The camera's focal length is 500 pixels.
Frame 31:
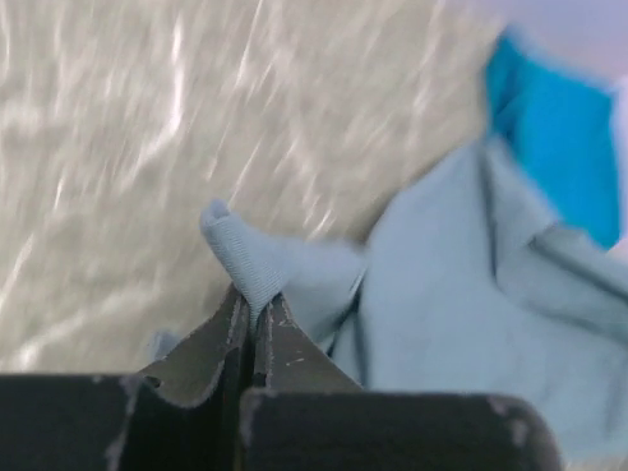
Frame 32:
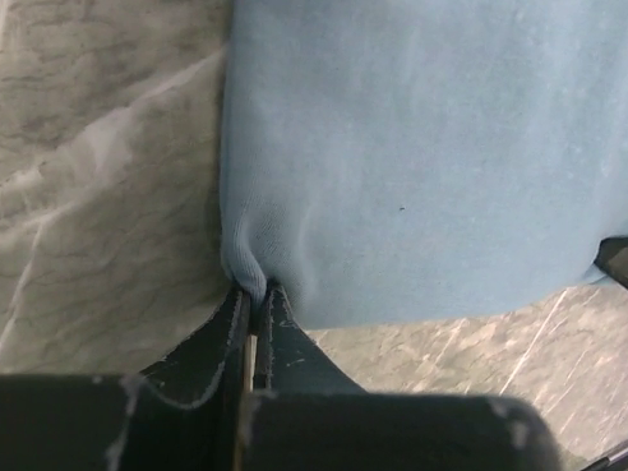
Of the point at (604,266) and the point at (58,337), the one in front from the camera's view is the point at (58,337).
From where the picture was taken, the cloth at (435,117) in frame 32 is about sixteen centimetres away.
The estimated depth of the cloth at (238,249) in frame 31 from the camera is thirteen centimetres.
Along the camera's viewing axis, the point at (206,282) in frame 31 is thirty-eight centimetres out.
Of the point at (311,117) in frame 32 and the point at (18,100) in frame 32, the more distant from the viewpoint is the point at (311,117) in frame 32.
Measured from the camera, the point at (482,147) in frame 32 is seventeen centimetres away.
